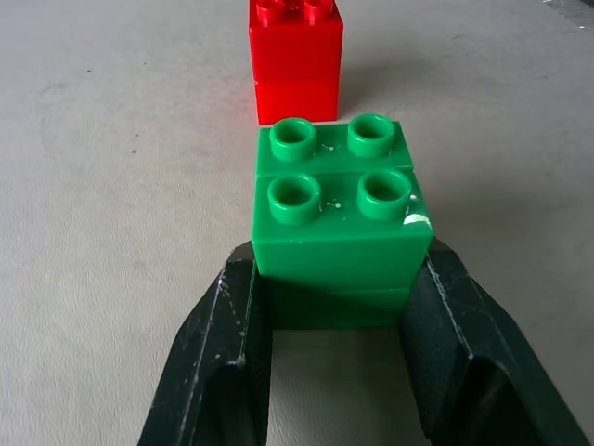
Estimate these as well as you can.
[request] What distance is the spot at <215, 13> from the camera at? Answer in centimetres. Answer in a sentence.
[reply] In camera coordinates, the spot at <215, 13> has a depth of 21.7cm.
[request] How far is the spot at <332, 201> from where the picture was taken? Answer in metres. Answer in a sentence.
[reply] The z-distance from the camera to the spot at <332, 201> is 0.072m.
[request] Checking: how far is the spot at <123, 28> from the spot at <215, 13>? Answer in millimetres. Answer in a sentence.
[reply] The vector from the spot at <123, 28> to the spot at <215, 13> has a length of 54mm.
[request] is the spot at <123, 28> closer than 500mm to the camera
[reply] Yes.
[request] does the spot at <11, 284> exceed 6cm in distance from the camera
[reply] Yes.
